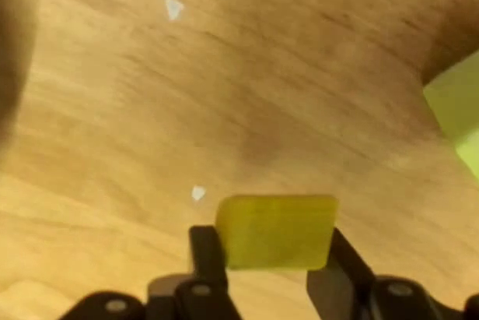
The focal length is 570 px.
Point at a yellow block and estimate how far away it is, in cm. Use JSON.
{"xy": [274, 228], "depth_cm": 15.1}
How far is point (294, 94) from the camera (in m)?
0.19
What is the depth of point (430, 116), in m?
0.19
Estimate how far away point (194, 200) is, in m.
0.22
